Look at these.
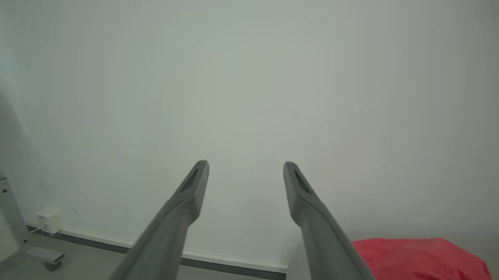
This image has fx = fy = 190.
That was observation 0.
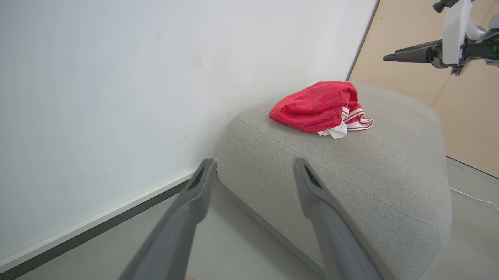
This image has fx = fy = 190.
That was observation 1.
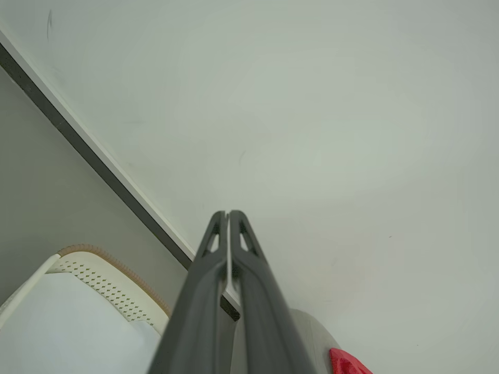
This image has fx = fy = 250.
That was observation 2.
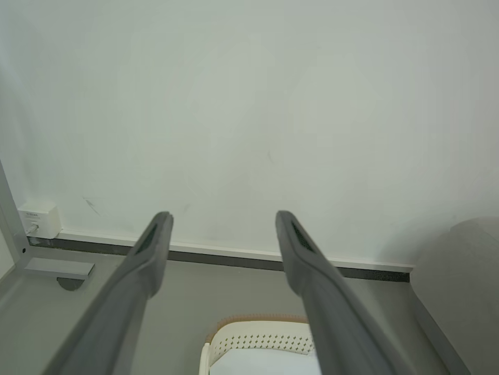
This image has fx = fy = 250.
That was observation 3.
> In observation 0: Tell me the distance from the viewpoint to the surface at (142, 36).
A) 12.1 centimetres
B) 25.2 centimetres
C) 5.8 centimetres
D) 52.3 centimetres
D
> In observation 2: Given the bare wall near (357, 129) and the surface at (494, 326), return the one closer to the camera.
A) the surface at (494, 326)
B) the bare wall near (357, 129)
B
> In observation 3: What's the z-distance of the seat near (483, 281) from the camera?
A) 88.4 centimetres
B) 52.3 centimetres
B
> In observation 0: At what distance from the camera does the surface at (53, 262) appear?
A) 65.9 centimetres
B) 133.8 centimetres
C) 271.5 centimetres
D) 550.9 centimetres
A
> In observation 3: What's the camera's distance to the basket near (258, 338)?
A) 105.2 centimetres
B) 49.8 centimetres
B
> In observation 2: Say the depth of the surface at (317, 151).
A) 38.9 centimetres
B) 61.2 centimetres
B
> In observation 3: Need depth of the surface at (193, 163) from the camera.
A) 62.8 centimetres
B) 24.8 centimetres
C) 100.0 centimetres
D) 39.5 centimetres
A
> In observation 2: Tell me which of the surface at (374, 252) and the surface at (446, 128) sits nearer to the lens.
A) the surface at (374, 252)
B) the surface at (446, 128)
B
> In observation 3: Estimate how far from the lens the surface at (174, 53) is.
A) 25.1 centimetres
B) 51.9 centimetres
B
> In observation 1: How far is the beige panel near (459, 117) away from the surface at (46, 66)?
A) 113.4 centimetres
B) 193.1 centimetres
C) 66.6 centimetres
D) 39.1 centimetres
B
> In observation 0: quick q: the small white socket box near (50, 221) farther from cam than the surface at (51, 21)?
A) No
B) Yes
B
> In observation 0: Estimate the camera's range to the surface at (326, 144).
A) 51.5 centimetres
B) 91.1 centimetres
A
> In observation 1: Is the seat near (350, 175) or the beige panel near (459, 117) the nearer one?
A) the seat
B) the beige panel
A
